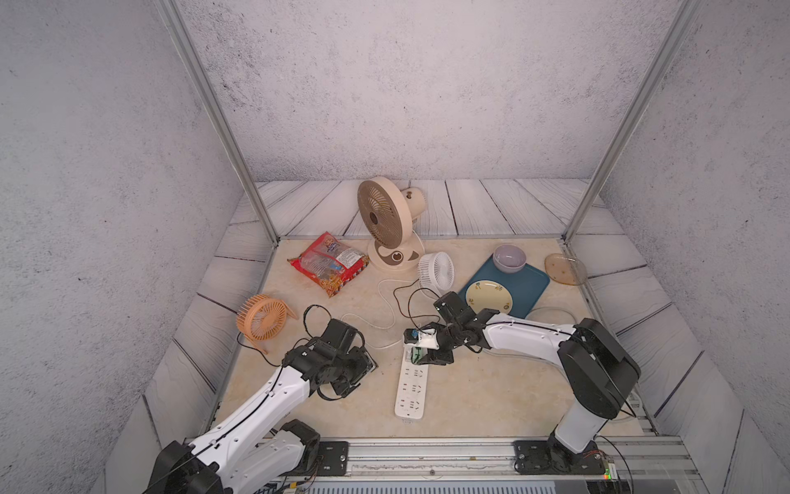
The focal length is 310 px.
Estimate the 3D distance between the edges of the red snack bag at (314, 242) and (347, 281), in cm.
21.8
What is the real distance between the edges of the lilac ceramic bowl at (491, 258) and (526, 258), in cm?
12.1
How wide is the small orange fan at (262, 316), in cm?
13.0
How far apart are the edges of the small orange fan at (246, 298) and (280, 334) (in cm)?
15.3
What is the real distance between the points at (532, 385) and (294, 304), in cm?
77.7
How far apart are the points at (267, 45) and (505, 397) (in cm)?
110.3
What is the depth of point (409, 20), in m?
0.746
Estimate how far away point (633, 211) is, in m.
0.927
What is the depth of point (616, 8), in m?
0.728
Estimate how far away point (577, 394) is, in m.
0.496
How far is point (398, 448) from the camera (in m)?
0.771
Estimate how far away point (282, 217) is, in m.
1.205
